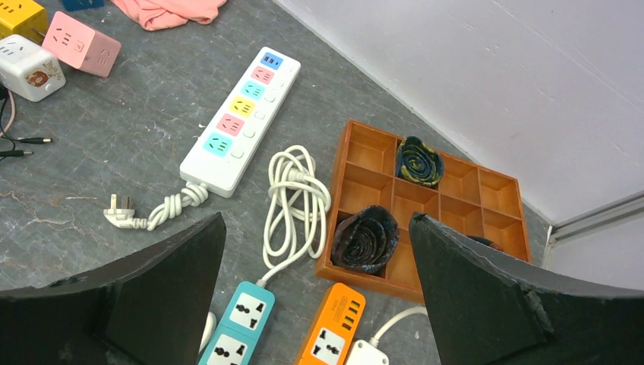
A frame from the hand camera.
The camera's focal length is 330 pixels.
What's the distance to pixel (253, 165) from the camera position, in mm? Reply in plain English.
In this image, the depth of pixel (253, 165) is roughly 513 mm.
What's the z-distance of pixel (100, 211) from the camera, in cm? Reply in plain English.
Along the camera's viewing axis, pixel (100, 211) is 41.7 cm out.
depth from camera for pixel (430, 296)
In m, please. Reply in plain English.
Pixel (430, 296) appears at a camera distance of 0.123 m.
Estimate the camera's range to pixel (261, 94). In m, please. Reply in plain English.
Along the camera's viewing axis, pixel (261, 94) is 0.546 m out.
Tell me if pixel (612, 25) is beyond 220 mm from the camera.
yep
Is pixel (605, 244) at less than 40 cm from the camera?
nope
